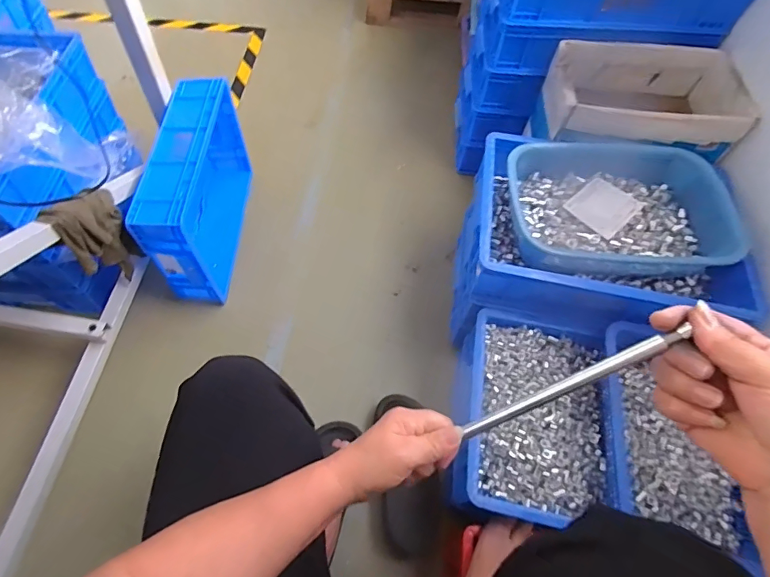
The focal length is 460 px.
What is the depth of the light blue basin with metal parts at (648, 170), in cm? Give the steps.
Edges: (510, 211), (739, 213)
Physical size: about 39.2 cm
Size in pixels = sqrt((739 - 510)^2 + (213 - 211)^2) = 229 px
Distance from the camera = focal length * physical size / size in pixels = 460 * 39.2 / 229 = 78.7 cm
